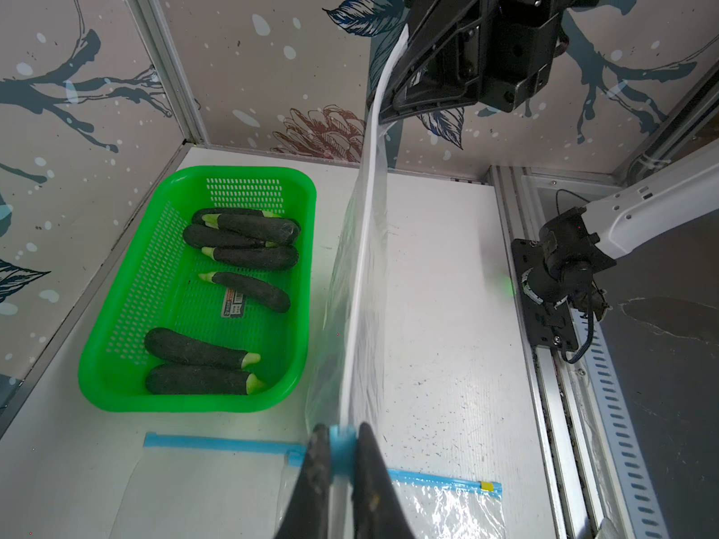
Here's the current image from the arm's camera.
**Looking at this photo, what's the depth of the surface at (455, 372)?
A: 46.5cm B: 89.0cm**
A: 46.5cm

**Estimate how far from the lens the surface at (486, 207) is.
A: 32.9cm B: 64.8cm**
B: 64.8cm

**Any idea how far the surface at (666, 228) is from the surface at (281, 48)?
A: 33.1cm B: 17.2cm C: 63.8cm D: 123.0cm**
C: 63.8cm

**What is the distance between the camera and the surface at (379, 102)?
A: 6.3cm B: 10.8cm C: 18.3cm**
C: 18.3cm

